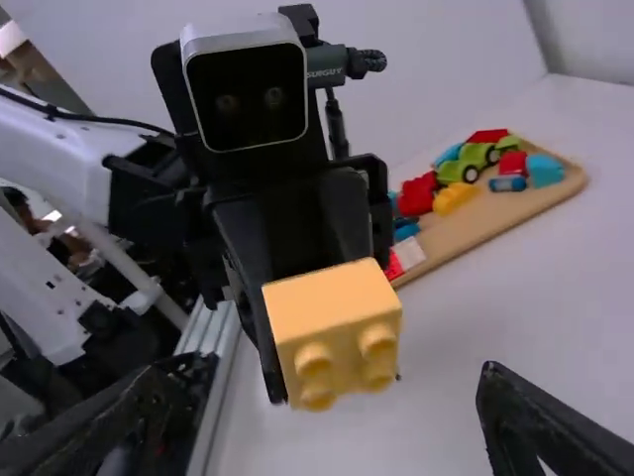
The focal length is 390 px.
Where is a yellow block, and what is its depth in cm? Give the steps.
Position in the image: (333, 316)
Edge pixels: (277, 351), (400, 320)
Size in the image = √((400 − 277)² + (351 − 320)²) = 127 px
Actual size ≈ 3.1 cm
Depth = focal length × actual size ÷ size in the image = 390 × 3.1 ÷ 127 = 9.5 cm
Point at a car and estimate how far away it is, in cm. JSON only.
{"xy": [463, 161], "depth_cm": 59.4}
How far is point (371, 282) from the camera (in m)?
0.099
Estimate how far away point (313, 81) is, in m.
0.161
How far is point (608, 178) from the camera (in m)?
0.430
